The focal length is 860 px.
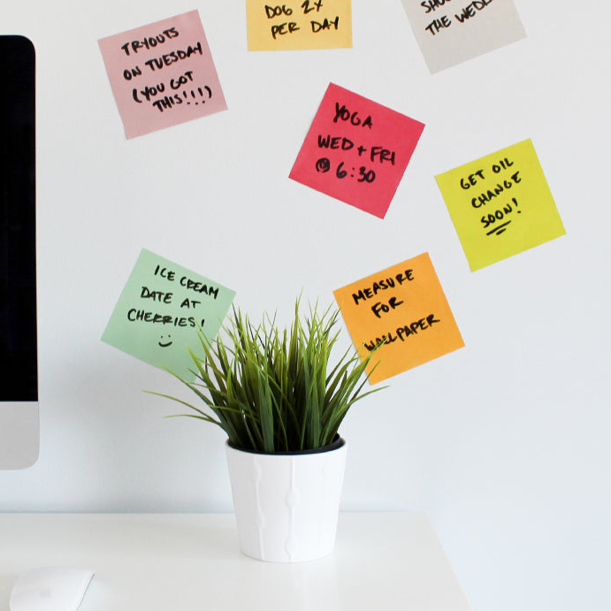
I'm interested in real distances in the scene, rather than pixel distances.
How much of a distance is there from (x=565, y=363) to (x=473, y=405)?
0.37ft

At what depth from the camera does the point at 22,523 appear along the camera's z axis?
937 mm

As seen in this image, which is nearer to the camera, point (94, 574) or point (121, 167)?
point (94, 574)

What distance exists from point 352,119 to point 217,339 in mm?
285

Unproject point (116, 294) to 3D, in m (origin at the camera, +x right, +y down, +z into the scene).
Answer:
(-0.21, -0.01, 0.97)

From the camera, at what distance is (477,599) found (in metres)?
1.02

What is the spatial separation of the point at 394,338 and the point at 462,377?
88mm

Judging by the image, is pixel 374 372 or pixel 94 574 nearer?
pixel 94 574

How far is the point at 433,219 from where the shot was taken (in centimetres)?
98

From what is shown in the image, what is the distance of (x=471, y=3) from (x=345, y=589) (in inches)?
24.6

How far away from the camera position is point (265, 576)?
794mm

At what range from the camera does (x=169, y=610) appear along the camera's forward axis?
719 mm

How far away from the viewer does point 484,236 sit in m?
0.98

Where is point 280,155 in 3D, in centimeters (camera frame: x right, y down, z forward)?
(-3, -17, 96)

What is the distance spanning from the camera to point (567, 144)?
0.97 metres

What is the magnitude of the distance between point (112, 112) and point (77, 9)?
0.40ft

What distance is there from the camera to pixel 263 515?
82 cm

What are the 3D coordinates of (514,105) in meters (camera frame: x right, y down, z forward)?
(0.23, -0.22, 0.97)

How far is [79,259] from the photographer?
96 cm

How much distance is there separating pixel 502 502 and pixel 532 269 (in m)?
0.27
